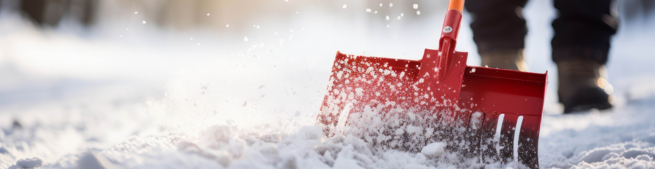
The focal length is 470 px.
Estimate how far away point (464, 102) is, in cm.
99.3
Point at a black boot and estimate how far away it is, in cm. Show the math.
Location: (582, 86)
Edges: (565, 60), (599, 109)
Size in the image = sqrt((599 - 565)**2 + (109 - 60)**2) = 60 px
True size ~ 18.5 cm
Distance = focal length * true size / size in the image = 470 * 18.5 / 60 = 144.9 cm
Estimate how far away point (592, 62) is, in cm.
145.9
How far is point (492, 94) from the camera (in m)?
0.990
